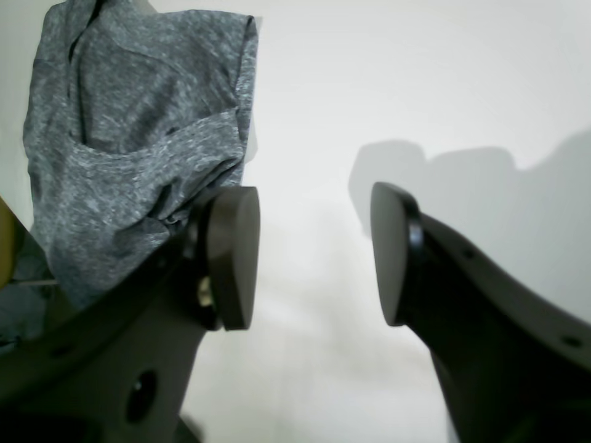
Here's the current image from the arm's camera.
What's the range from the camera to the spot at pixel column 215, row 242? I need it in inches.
It's about 3.3 inches away.
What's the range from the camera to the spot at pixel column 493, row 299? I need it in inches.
It's about 2.4 inches away.
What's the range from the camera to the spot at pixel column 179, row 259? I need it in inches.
It's about 3.2 inches away.
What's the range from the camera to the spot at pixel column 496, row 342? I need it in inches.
It's about 2.3 inches away.
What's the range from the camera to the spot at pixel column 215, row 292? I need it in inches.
It's about 3.4 inches away.
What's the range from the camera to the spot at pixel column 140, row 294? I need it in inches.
It's about 2.8 inches away.
